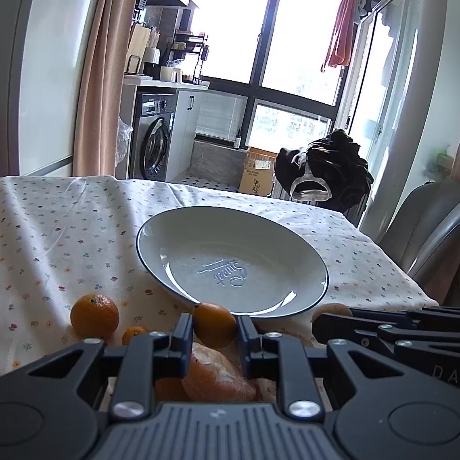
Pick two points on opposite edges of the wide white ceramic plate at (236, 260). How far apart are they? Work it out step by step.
Physical size ≈ 20.0 cm
Edge pixels: (138, 233), (326, 288)
Apparent size = sqrt((326 - 138)^2 + (288 - 233)^2) = 196 px
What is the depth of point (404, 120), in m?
1.049
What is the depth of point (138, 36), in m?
1.328
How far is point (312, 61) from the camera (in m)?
2.233
